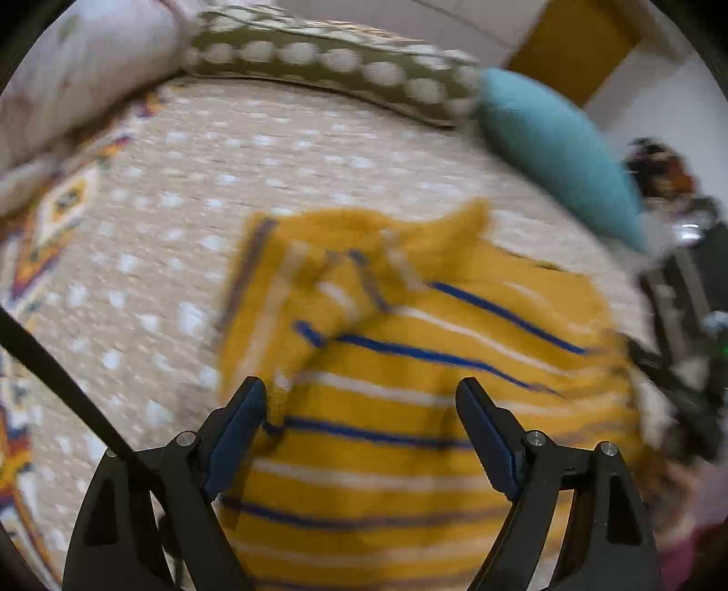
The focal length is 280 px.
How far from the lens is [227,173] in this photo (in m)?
0.174

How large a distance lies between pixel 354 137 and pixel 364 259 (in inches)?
6.55

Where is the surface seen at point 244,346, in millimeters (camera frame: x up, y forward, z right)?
(-19, 121, -55)

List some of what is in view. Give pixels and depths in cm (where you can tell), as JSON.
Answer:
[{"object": "colourful patterned sheet", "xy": [59, 205]}, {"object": "sweater", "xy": [410, 364], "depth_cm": 13.4}]

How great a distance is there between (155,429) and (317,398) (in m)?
0.083

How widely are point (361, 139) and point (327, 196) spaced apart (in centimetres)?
9.8

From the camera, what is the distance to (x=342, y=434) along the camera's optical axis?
0.113 metres

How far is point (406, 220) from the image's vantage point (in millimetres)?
206

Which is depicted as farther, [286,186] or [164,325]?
[286,186]

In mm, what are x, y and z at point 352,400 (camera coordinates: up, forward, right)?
(-43, 120, -4)

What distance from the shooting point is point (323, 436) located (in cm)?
11.1

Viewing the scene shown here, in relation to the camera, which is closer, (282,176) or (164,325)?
(164,325)

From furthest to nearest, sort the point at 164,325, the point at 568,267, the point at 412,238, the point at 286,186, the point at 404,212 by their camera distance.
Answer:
the point at 568,267 > the point at 404,212 > the point at 286,186 > the point at 412,238 > the point at 164,325

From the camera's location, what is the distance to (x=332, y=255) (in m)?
0.145

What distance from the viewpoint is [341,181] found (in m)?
0.205

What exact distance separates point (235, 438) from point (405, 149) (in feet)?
0.940

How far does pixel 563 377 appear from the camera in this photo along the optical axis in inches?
6.37

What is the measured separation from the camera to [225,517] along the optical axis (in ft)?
0.277
